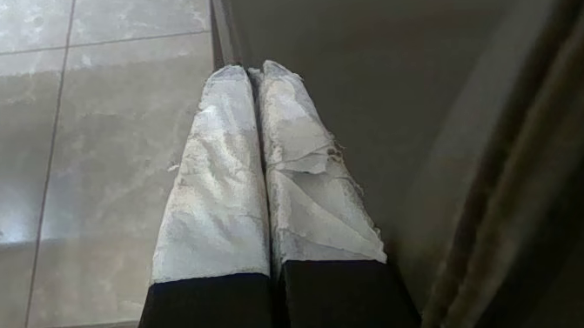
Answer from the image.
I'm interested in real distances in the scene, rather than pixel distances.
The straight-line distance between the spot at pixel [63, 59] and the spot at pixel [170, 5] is 0.271 metres.
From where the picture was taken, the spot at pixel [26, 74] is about 1.090 metres away.
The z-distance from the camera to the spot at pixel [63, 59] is 1.117 metres.
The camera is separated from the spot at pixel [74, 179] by 0.946 metres.
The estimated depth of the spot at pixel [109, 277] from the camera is 0.846 metres.
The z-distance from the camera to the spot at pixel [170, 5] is 1.227 metres.
